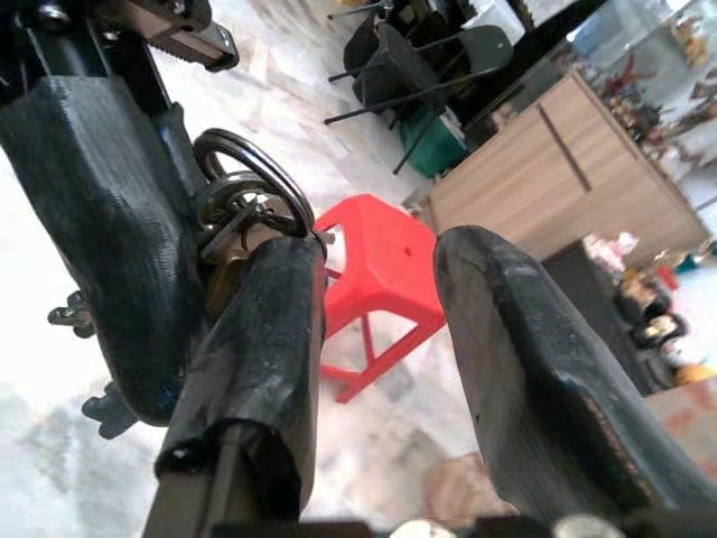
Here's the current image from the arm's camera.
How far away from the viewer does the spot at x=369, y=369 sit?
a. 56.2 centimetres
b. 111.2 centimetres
b
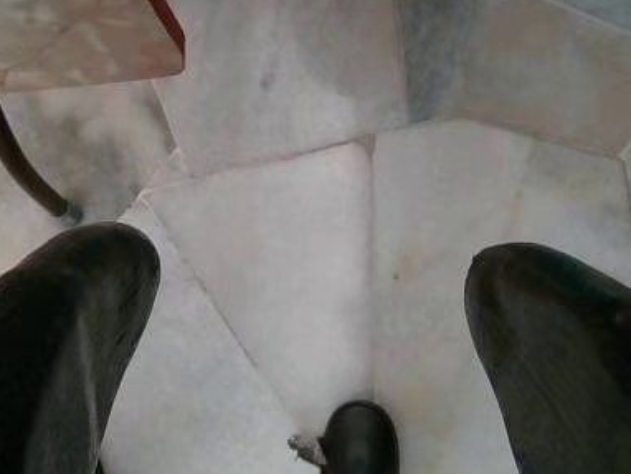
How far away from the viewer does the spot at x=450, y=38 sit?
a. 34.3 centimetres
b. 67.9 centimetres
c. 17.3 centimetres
b
